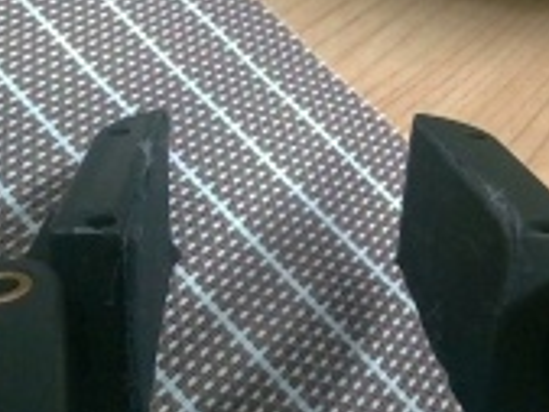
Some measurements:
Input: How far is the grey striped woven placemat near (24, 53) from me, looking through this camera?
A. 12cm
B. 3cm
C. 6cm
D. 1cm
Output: A
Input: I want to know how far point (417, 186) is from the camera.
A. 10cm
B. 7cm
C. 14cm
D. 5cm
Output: A
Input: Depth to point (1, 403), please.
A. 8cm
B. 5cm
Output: B
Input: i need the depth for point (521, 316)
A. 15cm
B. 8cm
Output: B
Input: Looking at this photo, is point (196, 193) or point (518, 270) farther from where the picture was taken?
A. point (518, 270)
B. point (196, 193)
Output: B
